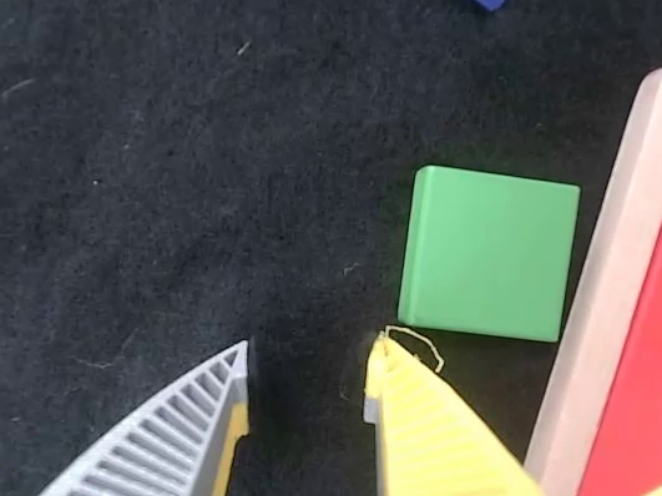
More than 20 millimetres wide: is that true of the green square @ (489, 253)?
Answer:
yes
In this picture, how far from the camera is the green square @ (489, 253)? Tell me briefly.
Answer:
The green square @ (489, 253) sits 122 millimetres from the camera.
